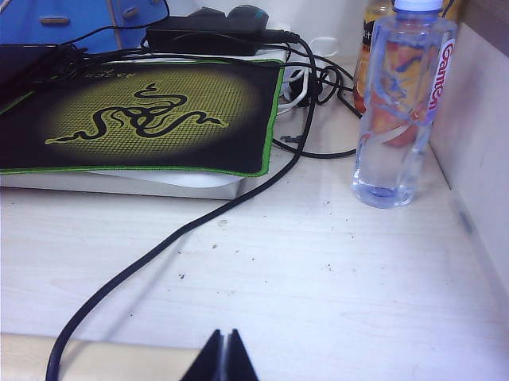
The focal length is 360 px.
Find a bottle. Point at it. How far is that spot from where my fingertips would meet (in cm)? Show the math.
Where the fingertips would meet: pixel (225, 329), depth ≈ 9.6 cm
Bottle: pixel (402, 104), depth ≈ 27.8 cm
Ahead = object depth − fingertip depth = 27.8 − 9.6 = 18.2 cm
Right of the fingertips ≈ 11.8 cm
Down from the fingertips ≈ -10.2 cm
Total distance = √(ahead² + right² + down²) = √(18.2² + 11.8² + (-10.2)²) = 24.0 cm
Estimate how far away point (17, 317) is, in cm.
25.7
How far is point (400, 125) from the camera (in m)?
0.289
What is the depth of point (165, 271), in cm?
28.4
